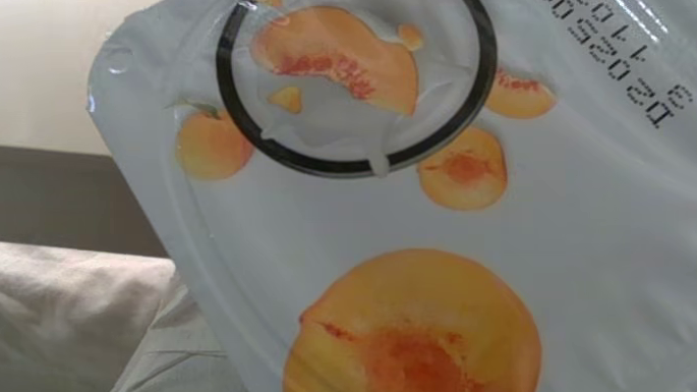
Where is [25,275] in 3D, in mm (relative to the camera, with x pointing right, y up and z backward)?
(-353, -87, -739)

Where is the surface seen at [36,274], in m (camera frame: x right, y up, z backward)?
(-0.342, -0.086, -0.739)

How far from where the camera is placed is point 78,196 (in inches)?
16.86

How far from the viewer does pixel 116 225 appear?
0.441m

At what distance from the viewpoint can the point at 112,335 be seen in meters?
0.722

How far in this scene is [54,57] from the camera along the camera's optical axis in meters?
0.475

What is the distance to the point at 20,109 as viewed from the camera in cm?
43.2

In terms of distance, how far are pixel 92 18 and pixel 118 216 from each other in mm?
176

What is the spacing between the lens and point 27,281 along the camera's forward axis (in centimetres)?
73.7

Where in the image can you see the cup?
(477, 190)

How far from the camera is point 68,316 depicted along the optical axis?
0.725 meters

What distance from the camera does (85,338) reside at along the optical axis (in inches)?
28.69
